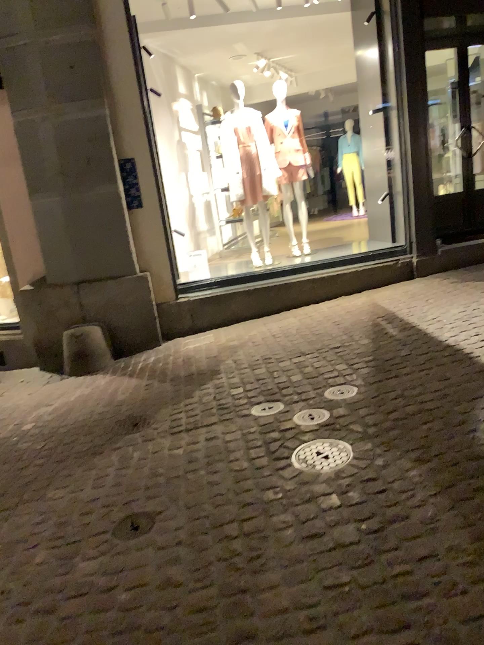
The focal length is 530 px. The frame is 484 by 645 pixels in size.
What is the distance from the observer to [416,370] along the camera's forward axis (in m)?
3.36

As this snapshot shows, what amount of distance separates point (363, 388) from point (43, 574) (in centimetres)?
202

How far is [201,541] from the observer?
213 centimetres

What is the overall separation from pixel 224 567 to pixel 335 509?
1.66 ft

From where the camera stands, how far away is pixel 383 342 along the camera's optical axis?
3973mm

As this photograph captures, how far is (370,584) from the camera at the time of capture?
5.68 feet

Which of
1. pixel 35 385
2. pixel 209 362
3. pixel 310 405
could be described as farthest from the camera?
pixel 35 385

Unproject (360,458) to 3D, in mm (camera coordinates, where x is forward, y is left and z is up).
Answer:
(2508, -561, -672)

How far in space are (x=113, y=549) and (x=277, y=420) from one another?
1.21 metres

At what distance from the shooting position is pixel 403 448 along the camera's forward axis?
2.51 m

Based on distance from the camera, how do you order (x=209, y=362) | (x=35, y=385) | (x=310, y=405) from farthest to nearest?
(x=35, y=385) → (x=209, y=362) → (x=310, y=405)

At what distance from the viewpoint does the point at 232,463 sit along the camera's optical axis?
8.87 ft

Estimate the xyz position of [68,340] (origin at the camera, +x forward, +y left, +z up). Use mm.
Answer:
(4914, 1589, -227)

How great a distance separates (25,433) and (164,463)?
1.38 metres

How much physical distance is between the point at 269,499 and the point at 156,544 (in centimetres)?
51

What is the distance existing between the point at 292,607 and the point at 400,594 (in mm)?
342

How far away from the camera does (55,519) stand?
2531 millimetres

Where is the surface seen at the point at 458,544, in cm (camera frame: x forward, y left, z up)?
(184, -75, -79)

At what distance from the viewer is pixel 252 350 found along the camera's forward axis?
4383mm

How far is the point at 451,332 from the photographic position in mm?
3816

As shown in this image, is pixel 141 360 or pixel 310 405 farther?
pixel 141 360
